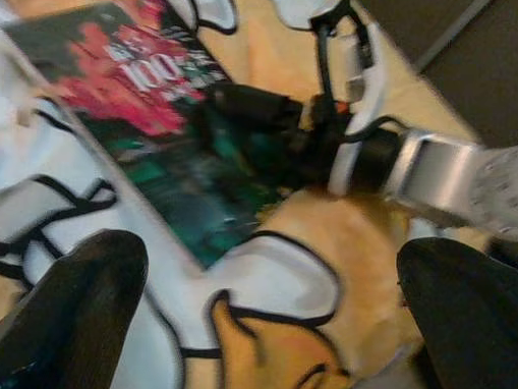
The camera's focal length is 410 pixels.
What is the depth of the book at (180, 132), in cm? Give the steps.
Real size ≈ 19.0 cm
Edges: (78, 9), (257, 224)
Size in the image = √((257 - 78)² + (224 - 9)²) = 280 px
Distance from the camera = focal length × real size / size in the image = 410 × 19.0 / 280 = 27.8 cm
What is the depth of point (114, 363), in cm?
8.8
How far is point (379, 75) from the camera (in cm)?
27.4
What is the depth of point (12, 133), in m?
0.224
